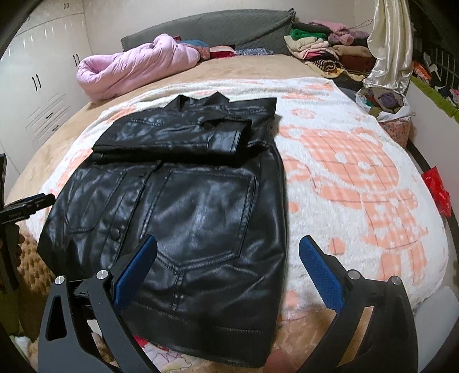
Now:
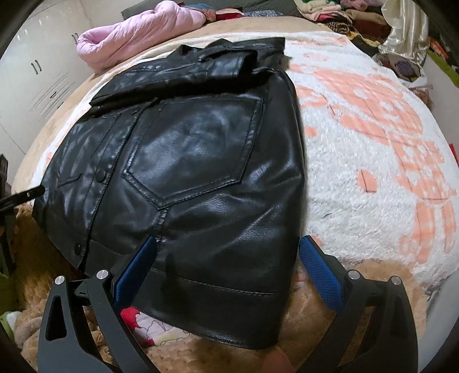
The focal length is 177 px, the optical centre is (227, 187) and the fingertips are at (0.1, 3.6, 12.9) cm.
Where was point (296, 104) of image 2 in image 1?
[283, 182]
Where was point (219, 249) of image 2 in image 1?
[225, 304]
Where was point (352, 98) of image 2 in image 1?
[332, 165]
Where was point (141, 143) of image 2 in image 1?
[153, 212]
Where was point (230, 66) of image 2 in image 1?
[228, 141]
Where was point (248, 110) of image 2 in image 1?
[244, 188]
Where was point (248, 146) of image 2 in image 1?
[243, 224]
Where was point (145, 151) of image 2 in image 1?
[158, 221]
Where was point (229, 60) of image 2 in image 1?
[227, 133]
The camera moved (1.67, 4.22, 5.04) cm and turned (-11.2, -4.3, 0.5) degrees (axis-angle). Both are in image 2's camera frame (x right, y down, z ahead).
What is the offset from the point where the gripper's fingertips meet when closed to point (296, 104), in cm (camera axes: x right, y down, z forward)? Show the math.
In image 1: (283, 182)
Lens distortion: too large to triangulate
Depth by eye ~ 17.8 cm
Right of the camera ~ 7.9 cm
Down from the camera ~ -9.7 cm
From the fingertips = (right, down, depth) - fingertips = (7.9, -9.7, 17.8) - (0.1, 3.6, 12.9) = (7.8, -13.3, 4.9) cm
Would closing now pinch that exact spot? no
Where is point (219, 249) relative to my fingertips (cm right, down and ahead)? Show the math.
In image 1: (225, 304)
Lens distortion: large, but it mostly cancels out here
Corrected for the turn = (225, 304) rotated by (11.2, 4.3, -0.5) degrees = (239, 260)
Shift in x = 239 - 219 = 20 px
Pixels from centre = 239 - 227 = 12 px
Depth = (focal length * move right - pixels from centre * move ahead) / shift = (177 * 1.67 - 12 * 5.04) / 20 = (295.59 - 60.48) / 20 = 235.11 / 20 = 11.8 cm
Right of the camera ~ -0.6 cm
Down from the camera ~ 4.3 cm
From the fingertips = (right, down, depth) - fingertips = (-0.6, 4.3, 11.8) - (0.1, 3.6, 12.9) = (-0.7, 0.7, -1.1) cm
Would closing now pinch that exact spot? yes
